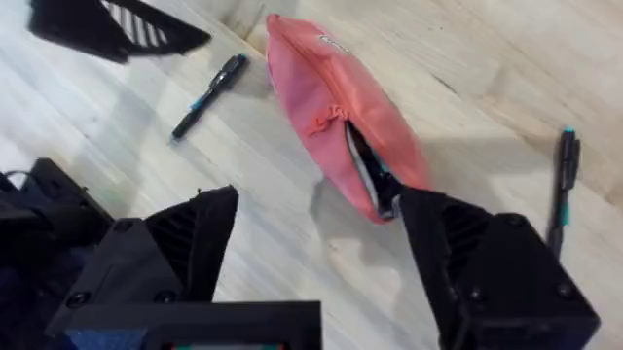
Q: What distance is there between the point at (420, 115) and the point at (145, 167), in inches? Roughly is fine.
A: About 13 inches.
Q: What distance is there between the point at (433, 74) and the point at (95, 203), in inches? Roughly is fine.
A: About 18 inches.
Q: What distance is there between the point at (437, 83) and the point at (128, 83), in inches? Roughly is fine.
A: About 15 inches.
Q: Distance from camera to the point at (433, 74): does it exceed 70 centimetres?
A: No
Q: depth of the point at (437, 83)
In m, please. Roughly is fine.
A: Depth: 0.36 metres.
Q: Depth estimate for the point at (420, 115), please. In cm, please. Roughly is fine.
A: Roughly 37 centimetres.
